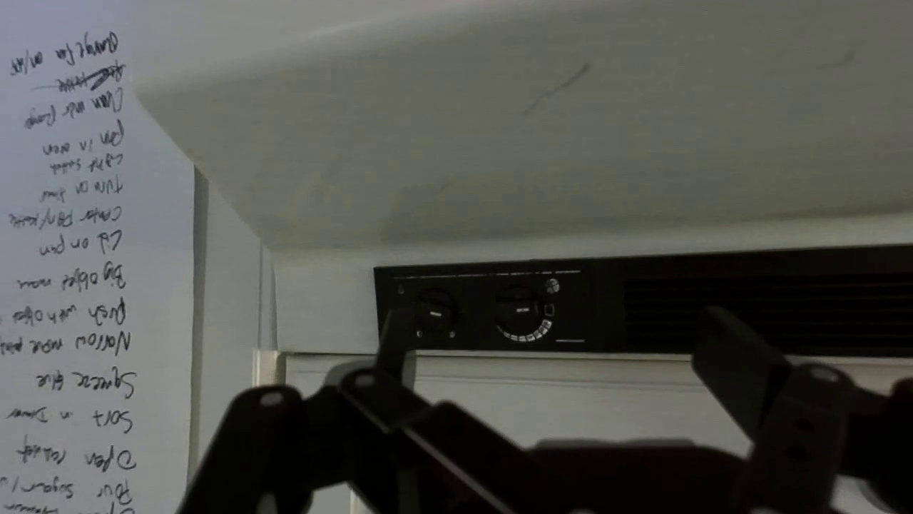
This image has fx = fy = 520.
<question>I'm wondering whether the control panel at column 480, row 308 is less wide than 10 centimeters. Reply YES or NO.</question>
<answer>YES.</answer>
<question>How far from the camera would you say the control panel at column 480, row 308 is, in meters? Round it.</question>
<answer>The camera is 0.30 meters from the control panel at column 480, row 308.</answer>
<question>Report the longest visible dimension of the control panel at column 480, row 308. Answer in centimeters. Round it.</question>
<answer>It measures roughly 13 centimeters.</answer>
